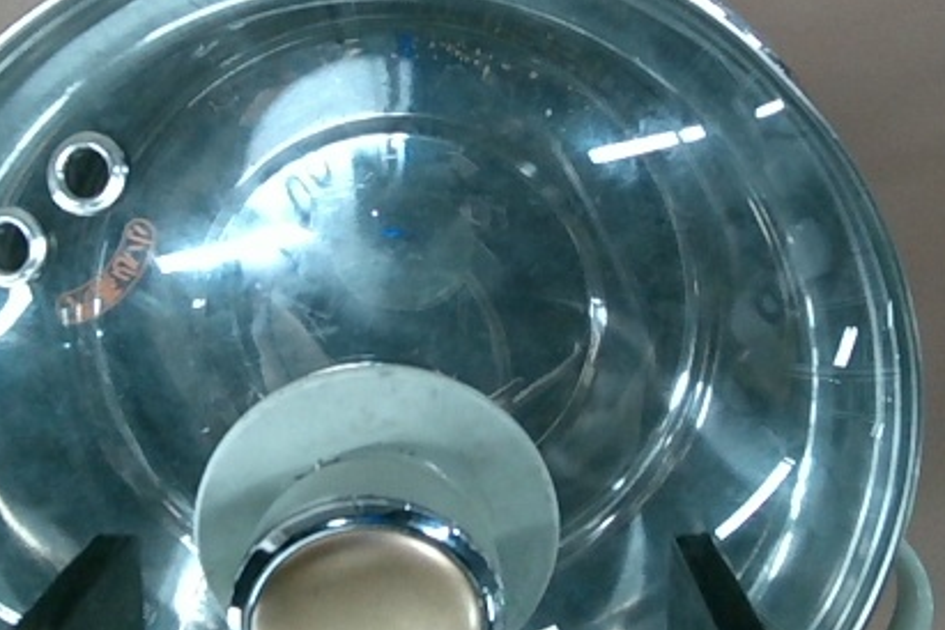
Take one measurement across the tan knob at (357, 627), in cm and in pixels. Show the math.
True size: about 3.9 cm
Edges: (244, 627), (486, 627)
Size in the image = 486 - 244 = 242 px
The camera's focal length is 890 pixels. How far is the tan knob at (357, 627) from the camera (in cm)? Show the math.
Distance = focal length * true size / size in the image = 890 * 3.9 / 242 = 14.3 cm
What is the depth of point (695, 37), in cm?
16.8
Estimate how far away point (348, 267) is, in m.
0.180
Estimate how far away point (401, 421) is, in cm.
15.4
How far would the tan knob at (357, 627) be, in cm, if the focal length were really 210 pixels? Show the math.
Distance = focal length * true size / size in the image = 210 * 3.9 / 242 = 3.4 cm
